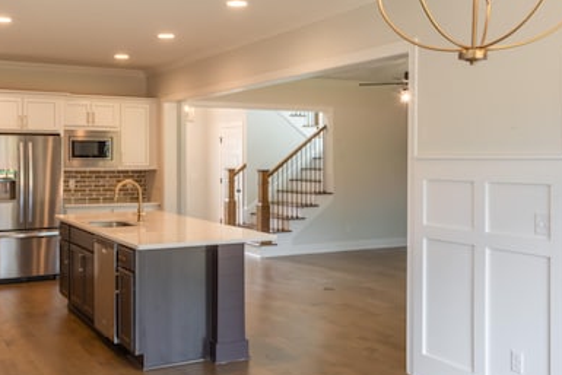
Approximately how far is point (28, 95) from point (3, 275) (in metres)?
2.10

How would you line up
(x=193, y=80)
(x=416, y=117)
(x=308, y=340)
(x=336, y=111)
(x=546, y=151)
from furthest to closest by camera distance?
(x=336, y=111), (x=193, y=80), (x=308, y=340), (x=416, y=117), (x=546, y=151)

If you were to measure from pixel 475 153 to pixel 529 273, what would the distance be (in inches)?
29.3

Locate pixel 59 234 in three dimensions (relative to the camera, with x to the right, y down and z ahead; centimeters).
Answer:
(-237, 50, 715)

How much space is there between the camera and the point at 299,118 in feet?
38.9

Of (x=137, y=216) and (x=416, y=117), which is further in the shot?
(x=137, y=216)

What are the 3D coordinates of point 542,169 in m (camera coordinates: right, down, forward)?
(1.35, -0.09, 3.56)

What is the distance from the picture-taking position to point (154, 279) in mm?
4549

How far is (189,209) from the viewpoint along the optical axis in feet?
38.7

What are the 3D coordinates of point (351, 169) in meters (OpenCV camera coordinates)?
(1.05, -0.27, 10.26)

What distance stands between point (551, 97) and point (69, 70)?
6.53 meters

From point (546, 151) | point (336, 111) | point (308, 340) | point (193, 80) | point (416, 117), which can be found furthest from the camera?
point (336, 111)

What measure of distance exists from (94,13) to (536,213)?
12.2ft

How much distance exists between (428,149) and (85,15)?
3.01 m

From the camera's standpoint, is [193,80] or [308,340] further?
[193,80]

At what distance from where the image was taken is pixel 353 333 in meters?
5.55

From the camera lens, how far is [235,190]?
11.4 m

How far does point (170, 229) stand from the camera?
5140 mm

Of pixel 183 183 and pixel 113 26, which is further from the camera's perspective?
pixel 183 183

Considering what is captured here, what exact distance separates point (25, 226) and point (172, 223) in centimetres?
278

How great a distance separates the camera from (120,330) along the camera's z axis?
477 centimetres

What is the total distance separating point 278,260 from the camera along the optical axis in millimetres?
9332

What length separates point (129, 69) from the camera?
8.85 metres
